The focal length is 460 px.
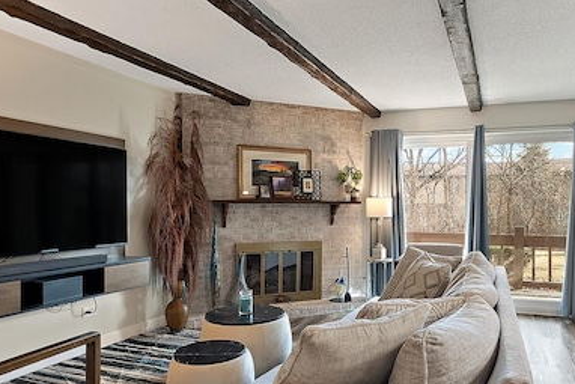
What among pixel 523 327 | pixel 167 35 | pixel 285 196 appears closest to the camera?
pixel 167 35

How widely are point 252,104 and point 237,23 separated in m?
2.19

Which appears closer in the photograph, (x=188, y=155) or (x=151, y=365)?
(x=151, y=365)

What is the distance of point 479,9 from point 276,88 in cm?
239

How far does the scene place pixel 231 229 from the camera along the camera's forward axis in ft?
17.0

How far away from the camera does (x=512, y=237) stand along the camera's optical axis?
515 cm

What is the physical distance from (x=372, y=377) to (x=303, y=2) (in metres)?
2.16

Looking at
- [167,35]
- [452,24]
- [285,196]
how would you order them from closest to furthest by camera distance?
1. [452,24]
2. [167,35]
3. [285,196]

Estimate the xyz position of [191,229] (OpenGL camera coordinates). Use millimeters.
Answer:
(-928, -380, -4756)

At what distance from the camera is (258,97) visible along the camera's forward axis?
512 cm

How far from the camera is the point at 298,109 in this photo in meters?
5.46

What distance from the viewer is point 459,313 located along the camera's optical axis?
1.59 m

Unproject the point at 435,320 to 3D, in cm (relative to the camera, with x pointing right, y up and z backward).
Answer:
(55, -48, -163)

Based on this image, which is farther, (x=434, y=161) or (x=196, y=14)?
(x=434, y=161)

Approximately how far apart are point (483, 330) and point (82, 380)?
299 cm

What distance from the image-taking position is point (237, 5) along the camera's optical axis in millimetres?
2719

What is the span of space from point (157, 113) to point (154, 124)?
122 millimetres

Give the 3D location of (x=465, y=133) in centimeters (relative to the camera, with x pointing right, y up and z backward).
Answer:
(217, 71, -530)

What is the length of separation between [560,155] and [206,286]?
4.23 metres

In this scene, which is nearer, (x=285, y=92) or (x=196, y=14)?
(x=196, y=14)

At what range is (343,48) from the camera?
137 inches

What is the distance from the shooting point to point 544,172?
4974 mm

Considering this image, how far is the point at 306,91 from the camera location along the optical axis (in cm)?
479
